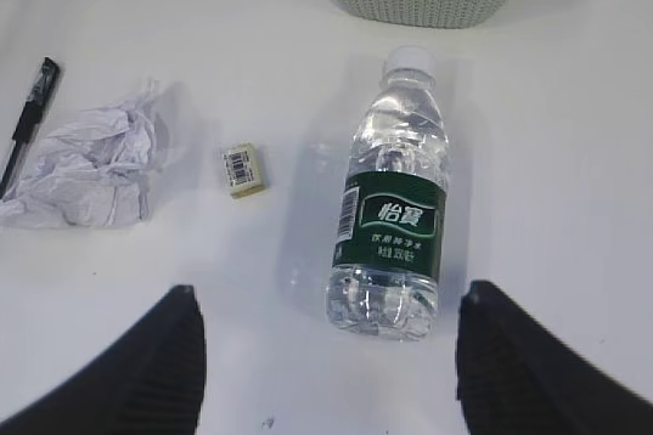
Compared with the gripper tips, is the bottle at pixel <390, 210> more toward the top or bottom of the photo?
top
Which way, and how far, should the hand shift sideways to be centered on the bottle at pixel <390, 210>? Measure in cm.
3.8 cm to the right
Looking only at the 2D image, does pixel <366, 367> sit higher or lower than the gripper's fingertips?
lower
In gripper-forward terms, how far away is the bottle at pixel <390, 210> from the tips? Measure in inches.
7.1 in
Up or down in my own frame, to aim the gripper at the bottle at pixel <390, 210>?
down
